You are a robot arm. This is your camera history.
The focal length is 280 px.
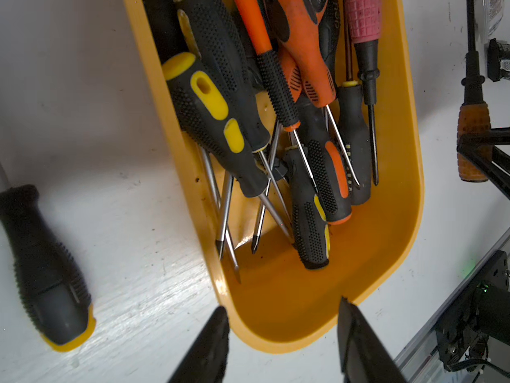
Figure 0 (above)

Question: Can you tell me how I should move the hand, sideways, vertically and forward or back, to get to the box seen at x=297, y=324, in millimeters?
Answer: right 8, down 61, forward 38

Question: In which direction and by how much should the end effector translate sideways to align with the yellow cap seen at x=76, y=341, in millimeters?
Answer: left 99

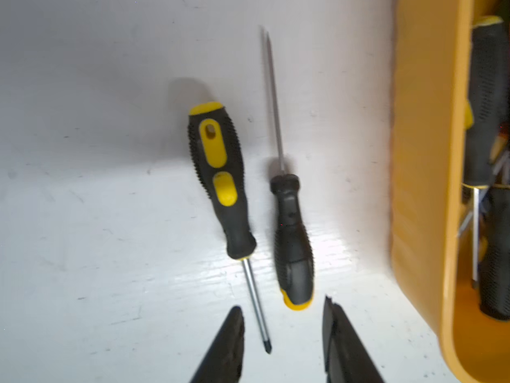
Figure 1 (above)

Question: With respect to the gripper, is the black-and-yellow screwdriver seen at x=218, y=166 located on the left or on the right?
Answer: left

